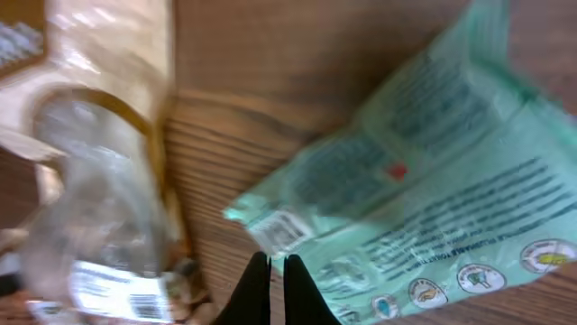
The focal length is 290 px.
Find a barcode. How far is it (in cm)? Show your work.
Pixel: (142, 301)
Endpoints: (132, 306), (158, 306)
Size in the image = 158 - 132 = 26 px
Physical size: about 1.4 cm
Distance = focal length * physical size / size in the image = 290 * 1.4 / 26 = 15.6 cm
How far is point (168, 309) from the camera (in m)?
0.154
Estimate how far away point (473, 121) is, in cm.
8.1
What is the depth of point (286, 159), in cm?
13.4
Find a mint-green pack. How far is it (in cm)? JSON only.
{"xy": [449, 238], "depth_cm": 9.6}
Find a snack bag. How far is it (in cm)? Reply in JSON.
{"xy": [87, 57], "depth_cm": 12.0}
